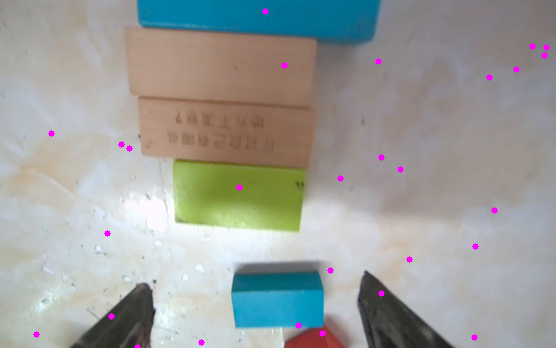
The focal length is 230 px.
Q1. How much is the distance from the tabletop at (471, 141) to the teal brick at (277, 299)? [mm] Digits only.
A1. 122

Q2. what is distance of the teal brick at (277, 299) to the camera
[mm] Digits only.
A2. 130

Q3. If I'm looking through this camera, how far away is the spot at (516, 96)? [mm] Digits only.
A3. 114

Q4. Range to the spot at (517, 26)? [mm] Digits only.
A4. 105

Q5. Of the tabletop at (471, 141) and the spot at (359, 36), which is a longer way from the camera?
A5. tabletop at (471, 141)

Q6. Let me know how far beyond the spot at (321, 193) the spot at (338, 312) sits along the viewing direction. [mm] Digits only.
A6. 27

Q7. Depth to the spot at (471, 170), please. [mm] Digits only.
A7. 125

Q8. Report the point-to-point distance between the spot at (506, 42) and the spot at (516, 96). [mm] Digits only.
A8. 23

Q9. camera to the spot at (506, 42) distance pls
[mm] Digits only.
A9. 106

